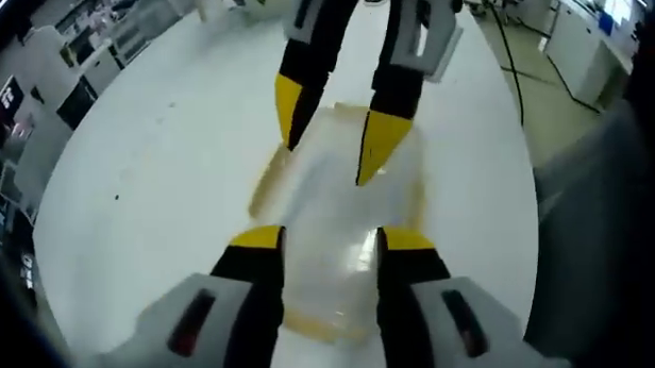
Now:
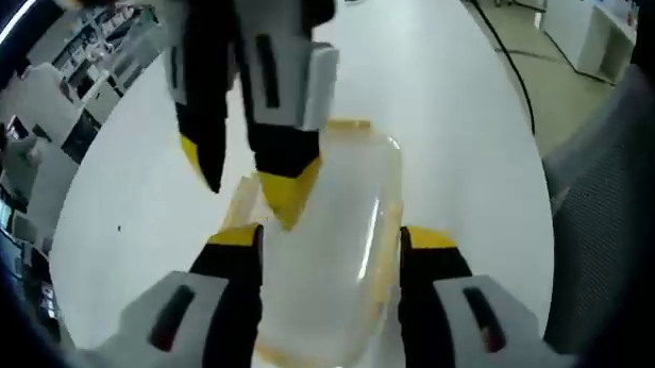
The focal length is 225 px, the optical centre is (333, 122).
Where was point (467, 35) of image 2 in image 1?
[478, 51]
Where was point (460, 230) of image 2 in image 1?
[462, 221]
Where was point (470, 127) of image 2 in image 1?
[475, 134]
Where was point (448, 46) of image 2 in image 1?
[460, 59]
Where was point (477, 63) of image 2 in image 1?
[485, 78]
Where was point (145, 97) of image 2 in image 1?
[153, 68]
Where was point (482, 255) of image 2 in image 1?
[479, 246]
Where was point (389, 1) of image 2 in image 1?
hidden
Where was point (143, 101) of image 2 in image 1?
[151, 72]
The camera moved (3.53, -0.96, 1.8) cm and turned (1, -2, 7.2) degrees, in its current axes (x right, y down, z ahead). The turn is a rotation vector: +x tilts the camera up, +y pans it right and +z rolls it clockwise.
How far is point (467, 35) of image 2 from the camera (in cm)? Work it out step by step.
Match in image 1: (478, 51)
Lens distortion: too large to triangulate
Depth by eye ≈ 34.6 cm
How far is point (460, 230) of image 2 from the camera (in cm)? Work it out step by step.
Match in image 1: (462, 221)
Lens distortion: too large to triangulate
Depth by eye ≈ 15.9 cm
